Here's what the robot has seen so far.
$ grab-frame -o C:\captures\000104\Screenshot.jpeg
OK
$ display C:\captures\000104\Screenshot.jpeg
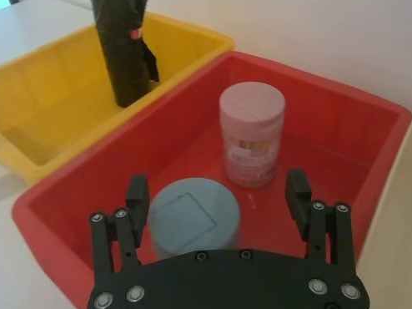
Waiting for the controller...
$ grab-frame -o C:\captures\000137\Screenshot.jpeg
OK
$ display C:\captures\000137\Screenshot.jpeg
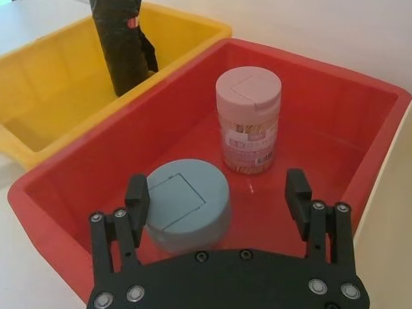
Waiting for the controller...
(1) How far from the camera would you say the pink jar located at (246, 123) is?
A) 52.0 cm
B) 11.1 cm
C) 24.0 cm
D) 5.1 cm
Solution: C
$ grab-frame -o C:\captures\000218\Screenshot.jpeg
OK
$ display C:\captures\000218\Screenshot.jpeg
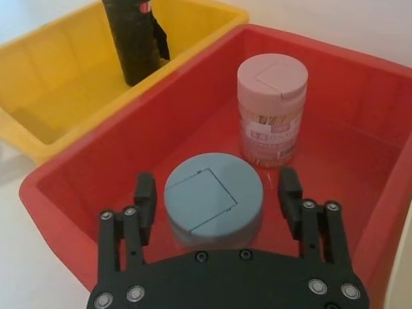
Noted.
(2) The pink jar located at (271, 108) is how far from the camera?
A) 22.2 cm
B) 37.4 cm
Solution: A
